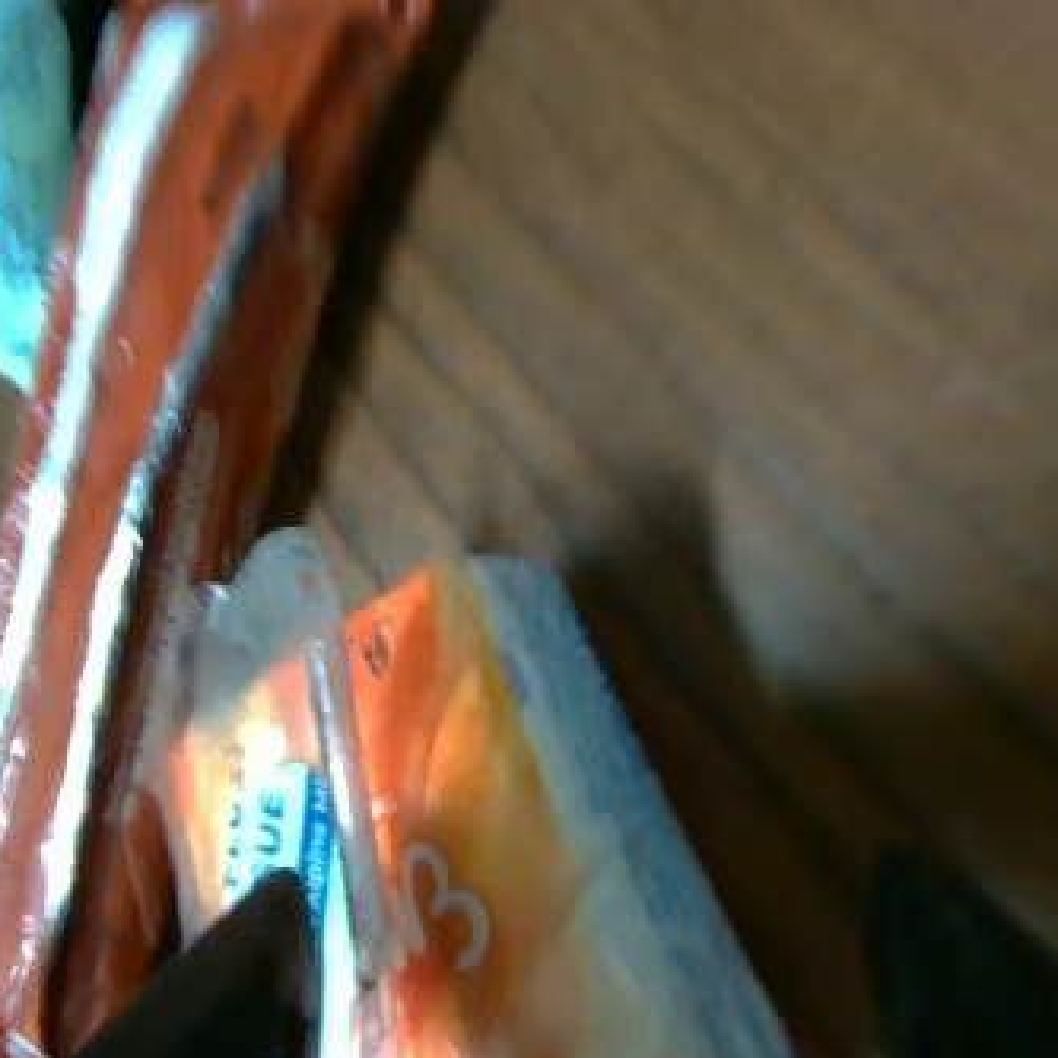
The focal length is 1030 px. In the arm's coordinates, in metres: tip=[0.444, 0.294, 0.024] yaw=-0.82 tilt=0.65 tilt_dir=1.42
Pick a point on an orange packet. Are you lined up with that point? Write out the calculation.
Orange packet: pixel (481, 859)
Spot straight below the gripper: (564, 945)
Gap right in the image ~ -0.009 m
Gap up in the image ~ 0.007 m
Image right, in the arm's axes = (cos(yaw), sin(yaw)) = (cos(-0.82), sin(-0.82)) = (0.682, -0.731)
Image up, in the arm's axes = (-sin(yaw), cos(yaw)) = (0.731, 0.682)
Move = gap right * image right + gap up * image up = -0.009 * (0.682, -0.731) + 0.007 * (0.731, 0.682) = (-0.001, 0.011) m
Goal = tip + move = (0.444, 0.294) + (-0.001, 0.011) = (0.443, 0.305) m
Length of the move = sqrt((-0.001)**2 + 0.011**2) = 0.011 m
Lined up (within 0.02 m)? 0.011 < 0.02, so yes
